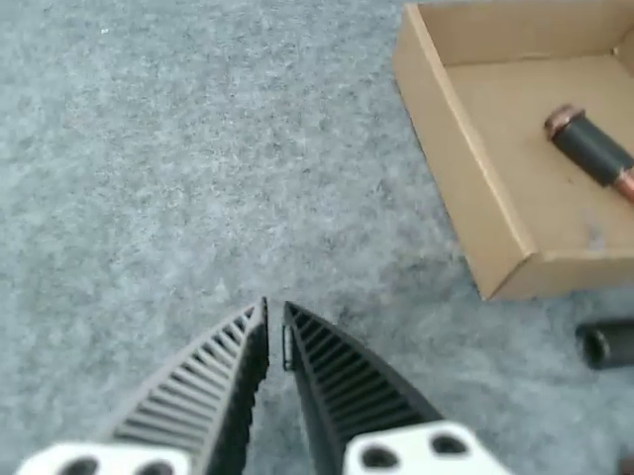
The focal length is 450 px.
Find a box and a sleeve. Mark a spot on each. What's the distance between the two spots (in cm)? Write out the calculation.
Box: at (466, 189), depth: about 16.9 cm
Sleeve: at (606, 342), depth: about 15.9 cm
Gap in the image plane: about 7.3 cm
Depth gap = 16.9 - 15.9 = 1.0 cm
Straight-line distance = sqrt(gap in the image plane^2 + depth gap^2) = sqrt(7.3^2 + 1.0^2) = 7.4 cm
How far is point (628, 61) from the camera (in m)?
0.232
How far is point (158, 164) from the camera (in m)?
0.196
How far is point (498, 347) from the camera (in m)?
0.163
